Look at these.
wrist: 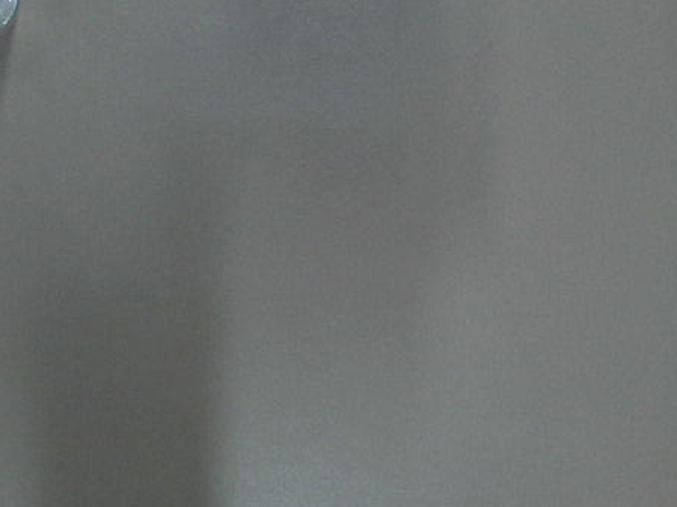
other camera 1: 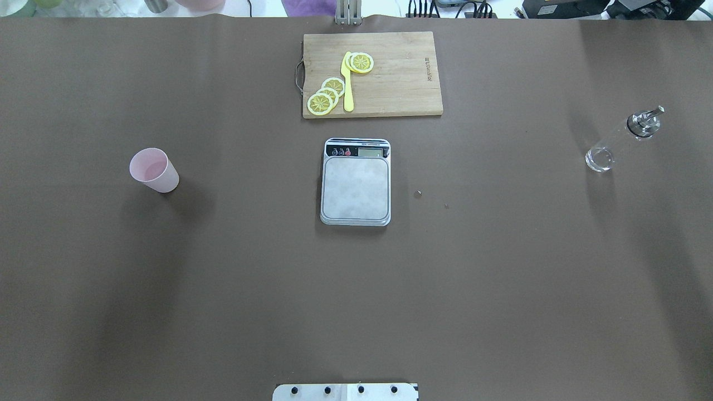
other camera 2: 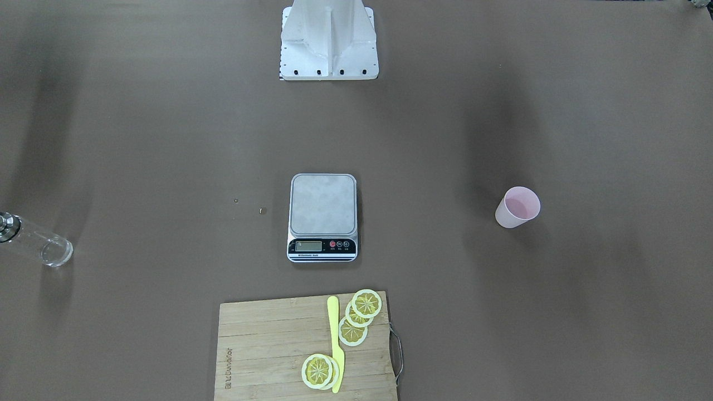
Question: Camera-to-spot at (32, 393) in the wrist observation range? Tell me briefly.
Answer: 35.6 centimeters or so.

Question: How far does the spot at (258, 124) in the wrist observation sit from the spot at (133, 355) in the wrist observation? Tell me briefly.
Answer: approx 13.8 centimeters

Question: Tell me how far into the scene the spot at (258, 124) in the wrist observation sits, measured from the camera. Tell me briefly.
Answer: It's 36.9 centimeters away.

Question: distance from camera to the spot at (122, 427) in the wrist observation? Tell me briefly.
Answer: It's about 35.8 centimeters away.

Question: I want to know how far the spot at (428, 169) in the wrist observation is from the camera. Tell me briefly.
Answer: Around 37.3 centimeters.

